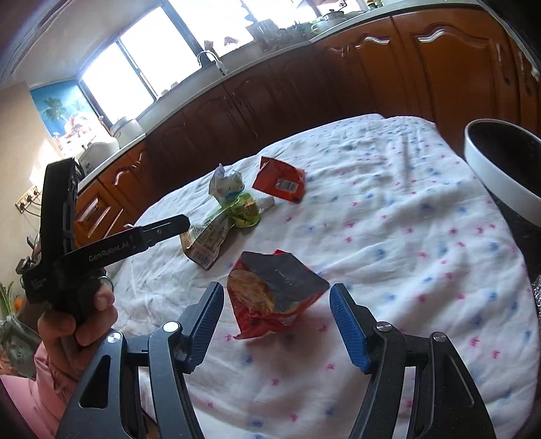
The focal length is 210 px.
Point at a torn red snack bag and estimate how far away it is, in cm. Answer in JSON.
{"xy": [269, 288], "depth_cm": 12.8}
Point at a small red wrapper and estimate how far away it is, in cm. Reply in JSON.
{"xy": [254, 324], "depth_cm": 14.0}
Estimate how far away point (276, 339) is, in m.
0.152
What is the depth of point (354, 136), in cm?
31.0
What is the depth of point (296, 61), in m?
1.092
